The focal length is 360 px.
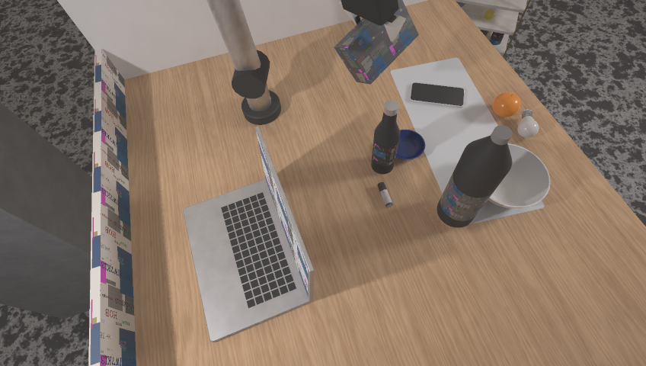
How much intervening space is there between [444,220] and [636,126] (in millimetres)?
1948

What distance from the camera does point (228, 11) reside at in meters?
0.753

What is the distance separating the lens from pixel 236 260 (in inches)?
32.68

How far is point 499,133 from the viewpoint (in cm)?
60.0

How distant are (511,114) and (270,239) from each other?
72.1cm

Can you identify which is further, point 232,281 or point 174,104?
point 174,104

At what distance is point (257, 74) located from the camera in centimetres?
89.6

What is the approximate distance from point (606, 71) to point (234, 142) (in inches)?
96.58

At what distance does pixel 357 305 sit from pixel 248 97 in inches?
23.34

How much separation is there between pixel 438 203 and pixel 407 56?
530 millimetres

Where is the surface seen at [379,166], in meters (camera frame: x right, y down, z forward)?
(0.144, -0.042, 0.907)

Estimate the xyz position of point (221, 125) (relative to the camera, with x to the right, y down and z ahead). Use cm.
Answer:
(-30.0, -17.0, 105.1)

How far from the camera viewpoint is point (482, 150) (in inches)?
24.93

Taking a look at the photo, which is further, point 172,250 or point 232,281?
point 172,250

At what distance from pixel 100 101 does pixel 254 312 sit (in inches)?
27.35

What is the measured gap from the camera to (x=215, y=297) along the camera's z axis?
79.1 cm

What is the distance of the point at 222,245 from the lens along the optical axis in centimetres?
85.2

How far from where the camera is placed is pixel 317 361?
2.383ft

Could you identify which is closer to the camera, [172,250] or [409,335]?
[409,335]

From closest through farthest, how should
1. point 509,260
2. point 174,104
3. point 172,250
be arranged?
point 509,260, point 172,250, point 174,104

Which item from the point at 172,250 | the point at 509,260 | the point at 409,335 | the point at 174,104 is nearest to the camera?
the point at 409,335

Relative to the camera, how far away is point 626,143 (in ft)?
6.484

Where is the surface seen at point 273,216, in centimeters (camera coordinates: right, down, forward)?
(-12.1, 8.4, 88.0)
